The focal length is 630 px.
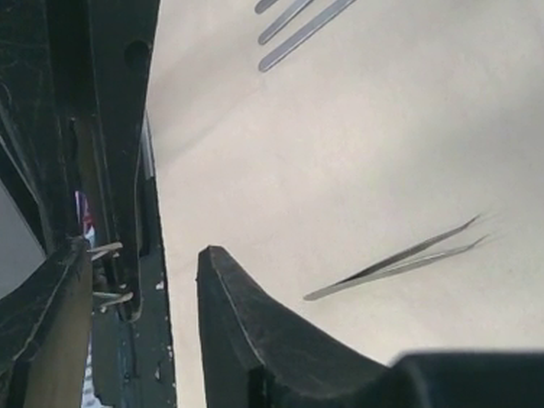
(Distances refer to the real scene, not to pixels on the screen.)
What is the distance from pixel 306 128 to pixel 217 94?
10.6cm

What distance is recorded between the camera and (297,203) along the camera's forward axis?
0.434 meters

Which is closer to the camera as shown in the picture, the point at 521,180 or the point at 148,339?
the point at 521,180

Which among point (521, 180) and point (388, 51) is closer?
point (521, 180)

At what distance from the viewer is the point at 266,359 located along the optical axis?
0.080 meters

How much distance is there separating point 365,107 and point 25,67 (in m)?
0.290

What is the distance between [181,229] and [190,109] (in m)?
0.108

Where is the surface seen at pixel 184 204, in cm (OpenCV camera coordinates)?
(-7.3, 0.0, 51.1)

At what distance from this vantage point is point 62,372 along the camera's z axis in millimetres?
91

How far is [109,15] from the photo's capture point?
156 millimetres

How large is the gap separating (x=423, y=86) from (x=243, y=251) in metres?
0.163

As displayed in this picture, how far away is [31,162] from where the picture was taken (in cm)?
16.1

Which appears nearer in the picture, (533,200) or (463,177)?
(533,200)

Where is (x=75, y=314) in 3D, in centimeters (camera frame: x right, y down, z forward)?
(-3.6, 2.0, 11.0)

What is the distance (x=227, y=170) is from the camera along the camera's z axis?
48.8 centimetres

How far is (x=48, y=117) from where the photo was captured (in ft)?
0.524

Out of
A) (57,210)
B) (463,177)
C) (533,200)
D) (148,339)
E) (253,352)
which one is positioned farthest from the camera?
(148,339)

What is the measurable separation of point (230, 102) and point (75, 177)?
1.124 ft

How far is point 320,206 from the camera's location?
16.49 inches

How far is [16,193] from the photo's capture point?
0.626ft

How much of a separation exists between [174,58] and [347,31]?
0.195m

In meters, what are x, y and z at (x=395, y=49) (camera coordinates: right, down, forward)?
(0.075, -0.097, 0.410)

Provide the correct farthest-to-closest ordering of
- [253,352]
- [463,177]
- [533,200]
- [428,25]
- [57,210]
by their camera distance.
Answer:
[428,25] > [463,177] > [533,200] > [57,210] > [253,352]
